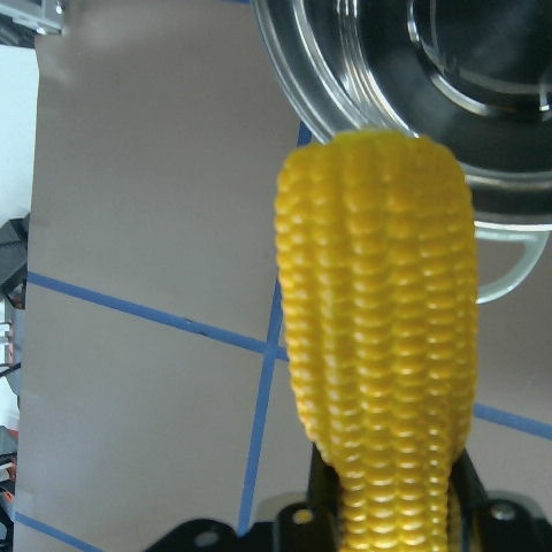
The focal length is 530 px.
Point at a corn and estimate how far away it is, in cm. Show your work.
Location: (376, 219)
Opposite edges: (287, 345), (475, 339)
Size in pixels = √((475 − 287)² + (345 − 339)²) = 188 px
Actual size ≈ 4.7 cm
Depth = focal length × actual size / size in pixels = 530 × 4.7 / 188 = 13.2 cm
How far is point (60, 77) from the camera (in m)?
0.421
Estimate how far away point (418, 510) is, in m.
0.136
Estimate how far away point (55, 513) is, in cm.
49.5
